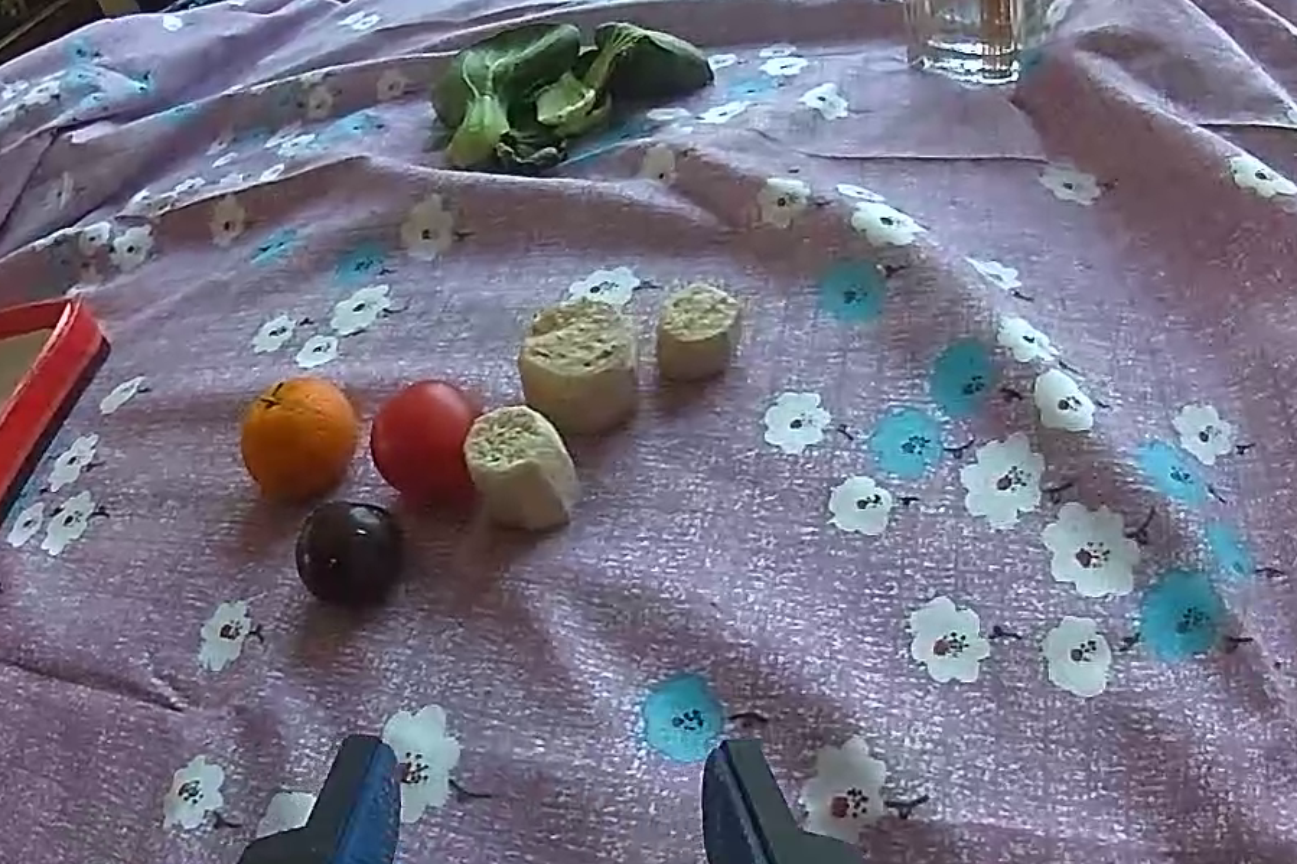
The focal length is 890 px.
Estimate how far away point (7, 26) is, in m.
1.202
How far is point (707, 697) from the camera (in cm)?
18.8
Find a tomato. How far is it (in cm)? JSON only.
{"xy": [420, 427], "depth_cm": 23.0}
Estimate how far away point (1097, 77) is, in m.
0.253
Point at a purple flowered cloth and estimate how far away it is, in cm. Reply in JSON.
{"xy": [1166, 511], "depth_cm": 17.5}
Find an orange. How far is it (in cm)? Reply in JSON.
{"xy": [300, 433], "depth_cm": 24.5}
